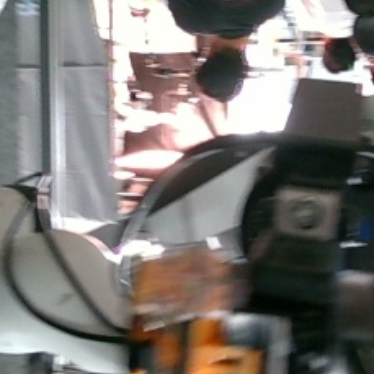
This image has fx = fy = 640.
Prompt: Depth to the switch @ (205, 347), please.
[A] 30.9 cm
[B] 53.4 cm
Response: A

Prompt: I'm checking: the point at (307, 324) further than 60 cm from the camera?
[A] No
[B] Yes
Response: A

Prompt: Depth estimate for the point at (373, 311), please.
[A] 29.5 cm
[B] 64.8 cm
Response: A

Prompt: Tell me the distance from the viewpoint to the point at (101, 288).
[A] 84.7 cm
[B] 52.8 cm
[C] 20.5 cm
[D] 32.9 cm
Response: B

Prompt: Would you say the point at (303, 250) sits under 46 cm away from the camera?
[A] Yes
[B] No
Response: A

